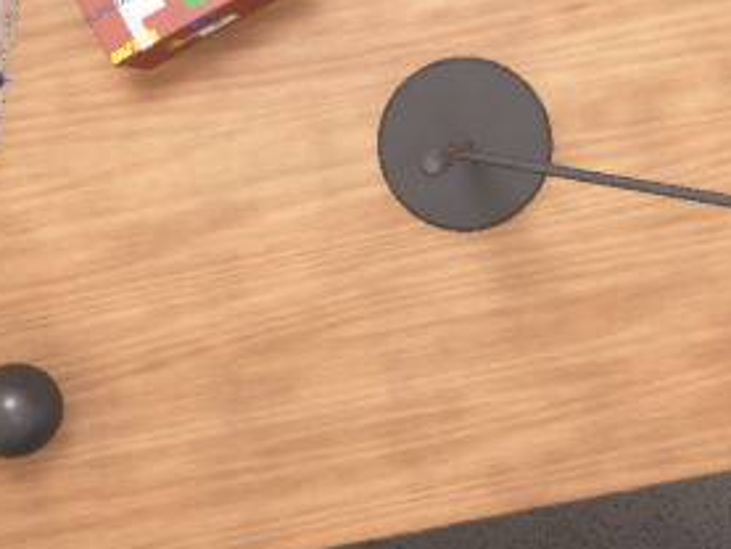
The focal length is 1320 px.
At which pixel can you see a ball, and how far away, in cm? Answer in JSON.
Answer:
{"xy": [14, 410], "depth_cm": 79.3}

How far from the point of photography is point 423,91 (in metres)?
0.783

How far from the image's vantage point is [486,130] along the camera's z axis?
78.1cm

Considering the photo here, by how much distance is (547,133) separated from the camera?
0.778 metres

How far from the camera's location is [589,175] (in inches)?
23.99

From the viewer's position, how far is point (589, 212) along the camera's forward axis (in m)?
0.794

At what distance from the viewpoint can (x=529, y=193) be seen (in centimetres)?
78.3

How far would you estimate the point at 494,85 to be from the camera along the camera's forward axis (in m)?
0.777

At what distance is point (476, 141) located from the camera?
0.783 metres

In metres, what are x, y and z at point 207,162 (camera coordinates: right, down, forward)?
(-0.096, -0.069, 0.818)
